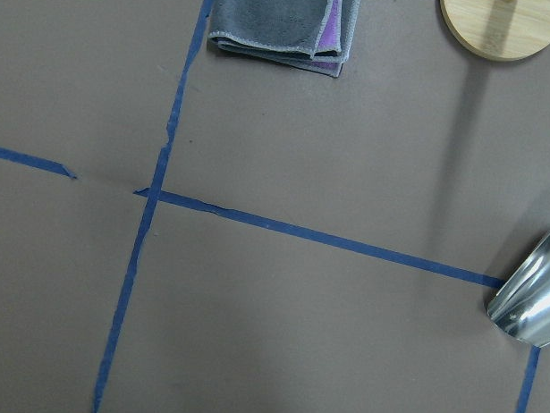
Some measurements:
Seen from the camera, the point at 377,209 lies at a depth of 40 cm.
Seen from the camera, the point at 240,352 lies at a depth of 40 cm.
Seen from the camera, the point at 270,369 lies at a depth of 40 cm.
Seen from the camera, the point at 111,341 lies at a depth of 39 cm.
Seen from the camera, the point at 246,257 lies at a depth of 40 cm.
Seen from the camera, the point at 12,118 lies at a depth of 39 cm.
